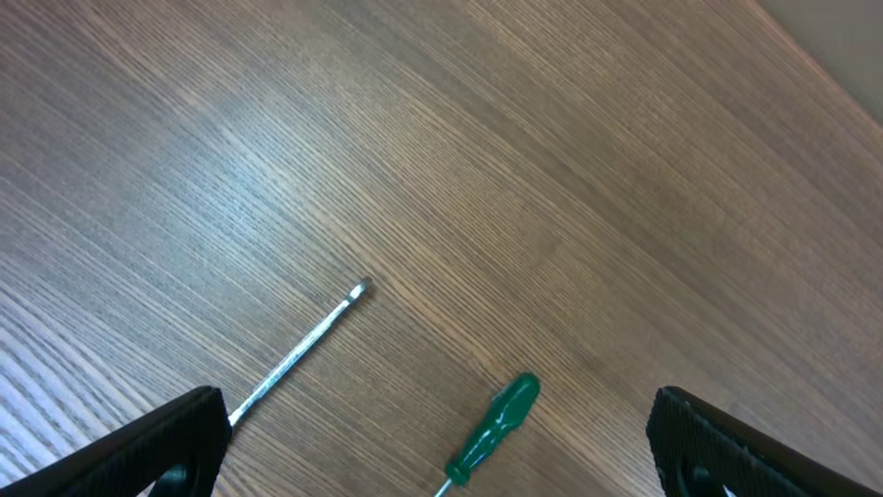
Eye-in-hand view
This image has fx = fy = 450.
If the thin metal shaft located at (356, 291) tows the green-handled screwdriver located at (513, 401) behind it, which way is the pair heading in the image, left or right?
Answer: left
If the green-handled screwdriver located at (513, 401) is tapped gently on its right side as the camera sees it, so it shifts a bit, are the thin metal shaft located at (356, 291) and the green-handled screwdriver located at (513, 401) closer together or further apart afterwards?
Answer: closer together
